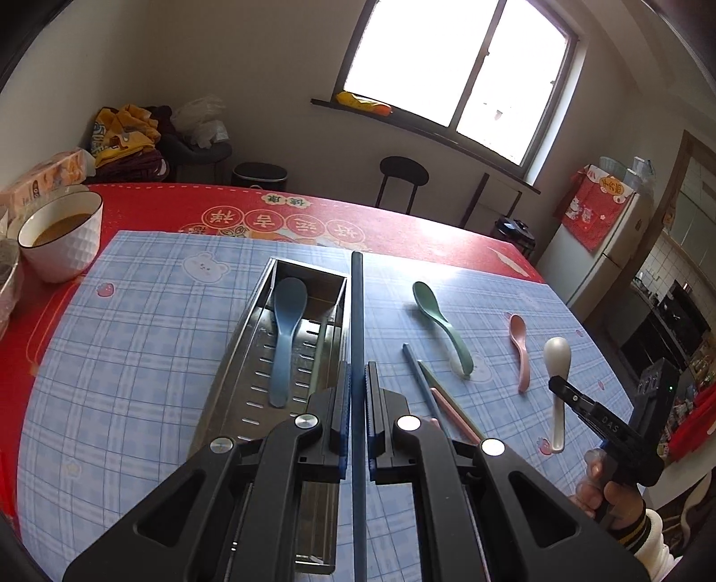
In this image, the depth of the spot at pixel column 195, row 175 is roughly 943 mm.
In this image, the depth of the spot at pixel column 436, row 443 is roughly 69 mm.
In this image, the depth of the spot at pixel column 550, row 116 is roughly 1218 mm.
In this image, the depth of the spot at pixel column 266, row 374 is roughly 232 mm.
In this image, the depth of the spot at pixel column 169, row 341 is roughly 218 mm.
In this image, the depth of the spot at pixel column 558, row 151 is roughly 1293 mm.
